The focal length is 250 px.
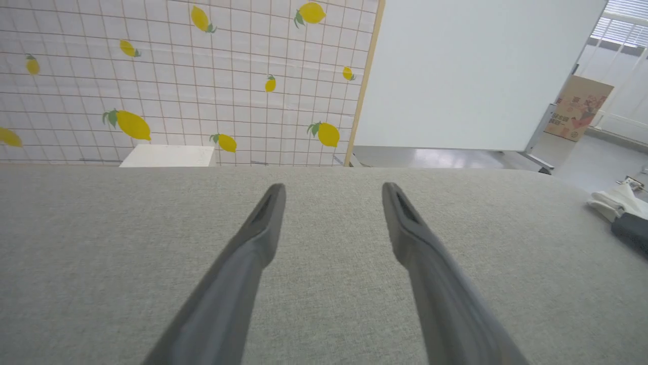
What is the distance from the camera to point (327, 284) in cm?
19.8

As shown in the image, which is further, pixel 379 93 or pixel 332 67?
pixel 379 93

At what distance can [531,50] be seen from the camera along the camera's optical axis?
1.086 meters

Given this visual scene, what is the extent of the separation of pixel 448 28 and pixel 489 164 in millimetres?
792

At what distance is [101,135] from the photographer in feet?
2.349

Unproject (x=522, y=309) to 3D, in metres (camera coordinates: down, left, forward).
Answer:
(0.116, -0.170, 0.202)

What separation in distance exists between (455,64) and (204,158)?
1057 mm

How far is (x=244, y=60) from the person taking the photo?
696mm

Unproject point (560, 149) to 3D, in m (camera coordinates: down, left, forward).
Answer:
(-0.179, -1.791, 1.800)

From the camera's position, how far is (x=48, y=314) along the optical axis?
0.490ft

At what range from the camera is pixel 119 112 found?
695 millimetres

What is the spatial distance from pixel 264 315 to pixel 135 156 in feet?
2.444

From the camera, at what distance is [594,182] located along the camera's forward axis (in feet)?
4.495

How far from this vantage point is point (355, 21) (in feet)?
2.315

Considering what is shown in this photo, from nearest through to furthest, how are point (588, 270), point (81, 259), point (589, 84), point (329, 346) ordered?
point (329, 346) → point (81, 259) → point (588, 270) → point (589, 84)

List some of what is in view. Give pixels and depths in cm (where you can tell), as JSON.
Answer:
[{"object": "lemon-patterned wall", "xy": [177, 76], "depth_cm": 68.0}, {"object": "garment", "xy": [620, 207]}]

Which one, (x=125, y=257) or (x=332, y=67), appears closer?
(x=125, y=257)

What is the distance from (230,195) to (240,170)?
5.7 centimetres
